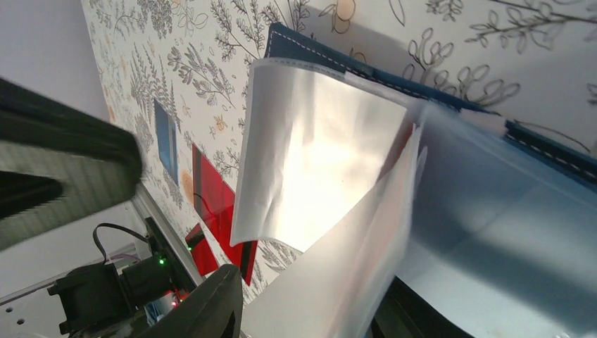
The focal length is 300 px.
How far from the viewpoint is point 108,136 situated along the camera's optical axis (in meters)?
0.076

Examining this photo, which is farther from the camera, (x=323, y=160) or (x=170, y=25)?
(x=170, y=25)

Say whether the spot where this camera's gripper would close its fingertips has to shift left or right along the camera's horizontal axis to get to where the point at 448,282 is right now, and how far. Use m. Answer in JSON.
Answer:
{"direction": "right", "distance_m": 0.047}

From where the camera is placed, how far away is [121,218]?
0.717 meters

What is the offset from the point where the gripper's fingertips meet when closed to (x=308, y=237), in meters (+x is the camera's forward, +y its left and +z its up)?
(0.048, -0.002, 0.003)

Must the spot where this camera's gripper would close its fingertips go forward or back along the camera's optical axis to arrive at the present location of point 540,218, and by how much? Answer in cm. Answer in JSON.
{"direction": "back", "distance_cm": 1.8}

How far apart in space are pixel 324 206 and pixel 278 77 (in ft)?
0.186

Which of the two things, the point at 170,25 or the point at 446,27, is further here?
the point at 170,25

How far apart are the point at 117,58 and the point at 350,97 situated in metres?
0.394

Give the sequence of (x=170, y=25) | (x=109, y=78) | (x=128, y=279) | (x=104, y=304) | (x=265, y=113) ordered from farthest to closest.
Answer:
(x=109, y=78), (x=128, y=279), (x=104, y=304), (x=170, y=25), (x=265, y=113)

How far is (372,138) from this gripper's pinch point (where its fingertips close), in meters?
0.052

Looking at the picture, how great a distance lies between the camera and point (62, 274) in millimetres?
673

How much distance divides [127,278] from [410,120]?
45.3 centimetres

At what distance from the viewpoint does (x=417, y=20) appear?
93 millimetres

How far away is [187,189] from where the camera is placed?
32.2cm

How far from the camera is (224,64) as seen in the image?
0.621 ft

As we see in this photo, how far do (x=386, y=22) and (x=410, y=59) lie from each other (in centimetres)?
1.5

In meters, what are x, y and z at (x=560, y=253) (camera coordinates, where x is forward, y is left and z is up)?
(0.077, -0.067, -0.021)

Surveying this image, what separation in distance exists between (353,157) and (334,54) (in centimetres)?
4.2

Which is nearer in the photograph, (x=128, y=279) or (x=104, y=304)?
(x=104, y=304)

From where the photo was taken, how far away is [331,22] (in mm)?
118

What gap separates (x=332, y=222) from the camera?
0.431 ft

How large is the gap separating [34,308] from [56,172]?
390 millimetres

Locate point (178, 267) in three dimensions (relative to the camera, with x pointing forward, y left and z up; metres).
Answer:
(0.435, 0.176, -0.138)

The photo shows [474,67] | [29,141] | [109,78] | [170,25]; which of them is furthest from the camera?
[109,78]

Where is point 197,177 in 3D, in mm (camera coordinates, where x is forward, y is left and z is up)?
(283, 96, -5)

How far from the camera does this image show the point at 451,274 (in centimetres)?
9.8
